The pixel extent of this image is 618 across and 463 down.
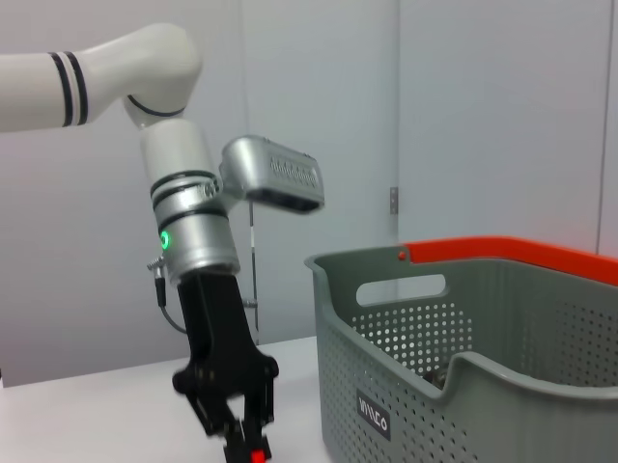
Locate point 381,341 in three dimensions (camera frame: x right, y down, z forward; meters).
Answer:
(0.075, 0.121, 0.658)

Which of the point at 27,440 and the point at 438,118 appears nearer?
the point at 27,440

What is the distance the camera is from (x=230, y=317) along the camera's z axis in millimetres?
480

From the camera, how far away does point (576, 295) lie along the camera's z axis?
1.934 feet

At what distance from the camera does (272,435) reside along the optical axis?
0.631 m

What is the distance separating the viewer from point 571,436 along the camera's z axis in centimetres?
29.4

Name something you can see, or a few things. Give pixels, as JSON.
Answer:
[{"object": "small red plastic block", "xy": [255, 453]}]

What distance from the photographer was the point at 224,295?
1.586 feet

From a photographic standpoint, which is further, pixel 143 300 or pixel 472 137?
pixel 143 300

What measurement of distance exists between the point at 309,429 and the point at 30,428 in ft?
1.017

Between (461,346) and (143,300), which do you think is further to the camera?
(143,300)

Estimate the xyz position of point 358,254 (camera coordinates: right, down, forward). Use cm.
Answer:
(4.7, 2.2, 63.0)

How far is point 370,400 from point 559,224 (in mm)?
318

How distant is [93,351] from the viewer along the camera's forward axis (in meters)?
0.908

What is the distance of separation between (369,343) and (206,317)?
13.1 cm

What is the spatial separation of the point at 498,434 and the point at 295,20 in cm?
72.1

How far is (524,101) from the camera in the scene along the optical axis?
2.208 ft

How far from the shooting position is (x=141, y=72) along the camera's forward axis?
503 millimetres
